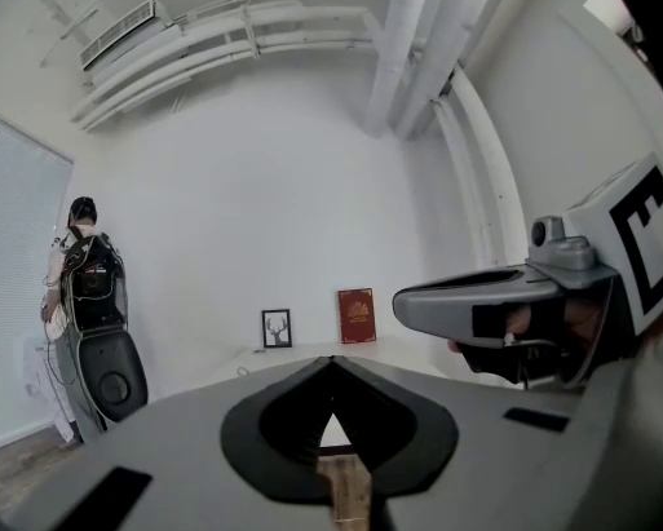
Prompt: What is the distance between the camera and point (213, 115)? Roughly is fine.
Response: Maybe 45 inches.

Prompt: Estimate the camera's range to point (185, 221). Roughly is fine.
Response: It's about 42 inches away.

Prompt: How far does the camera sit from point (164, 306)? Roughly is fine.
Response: About 39 inches from the camera.

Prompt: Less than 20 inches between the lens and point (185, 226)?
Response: No

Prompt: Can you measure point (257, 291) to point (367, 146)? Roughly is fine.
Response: I'd say 43 inches.

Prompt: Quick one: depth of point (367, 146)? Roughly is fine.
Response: 43 inches or so.

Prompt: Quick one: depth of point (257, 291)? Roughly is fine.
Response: Maybe 40 inches.

